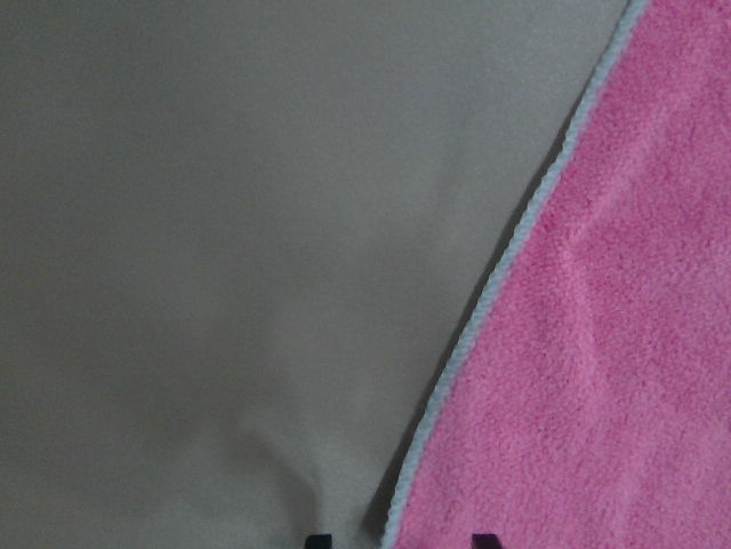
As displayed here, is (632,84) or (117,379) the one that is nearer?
(117,379)

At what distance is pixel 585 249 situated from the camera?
178 mm

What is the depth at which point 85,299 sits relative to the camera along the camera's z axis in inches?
5.66

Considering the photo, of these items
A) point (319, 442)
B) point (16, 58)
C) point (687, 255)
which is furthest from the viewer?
point (687, 255)

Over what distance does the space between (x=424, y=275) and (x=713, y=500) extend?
145 millimetres

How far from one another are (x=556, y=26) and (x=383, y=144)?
69mm

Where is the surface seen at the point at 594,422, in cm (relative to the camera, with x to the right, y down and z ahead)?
(7.9, 5.1, 18.4)

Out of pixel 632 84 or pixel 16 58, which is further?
pixel 632 84

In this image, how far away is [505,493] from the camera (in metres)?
0.179

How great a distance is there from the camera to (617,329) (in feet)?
0.602

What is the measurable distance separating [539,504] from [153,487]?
12.6 cm

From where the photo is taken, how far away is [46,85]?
13.7cm

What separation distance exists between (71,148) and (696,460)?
0.756ft

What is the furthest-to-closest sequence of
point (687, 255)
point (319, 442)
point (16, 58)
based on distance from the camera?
point (687, 255), point (319, 442), point (16, 58)

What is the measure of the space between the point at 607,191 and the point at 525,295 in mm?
44

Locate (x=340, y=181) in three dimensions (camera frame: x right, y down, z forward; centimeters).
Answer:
(-0.7, -2.8, 15.7)

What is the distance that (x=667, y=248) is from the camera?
0.604 feet

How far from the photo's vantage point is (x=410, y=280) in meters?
0.165

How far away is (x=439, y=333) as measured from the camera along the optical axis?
0.554 feet

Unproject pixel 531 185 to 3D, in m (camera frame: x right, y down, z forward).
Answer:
(0.054, -0.029, 0.171)

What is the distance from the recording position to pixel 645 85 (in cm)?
17.5

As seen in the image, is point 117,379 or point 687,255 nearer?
point 117,379

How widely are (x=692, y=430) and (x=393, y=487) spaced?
0.373ft
